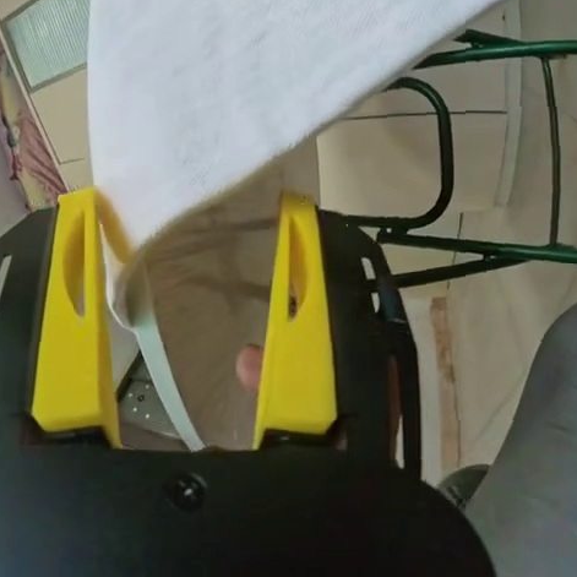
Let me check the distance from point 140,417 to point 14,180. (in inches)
91.9
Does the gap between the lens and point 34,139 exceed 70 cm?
yes
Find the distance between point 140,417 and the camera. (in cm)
288.4
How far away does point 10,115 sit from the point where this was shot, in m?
1.634
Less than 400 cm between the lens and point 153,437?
yes
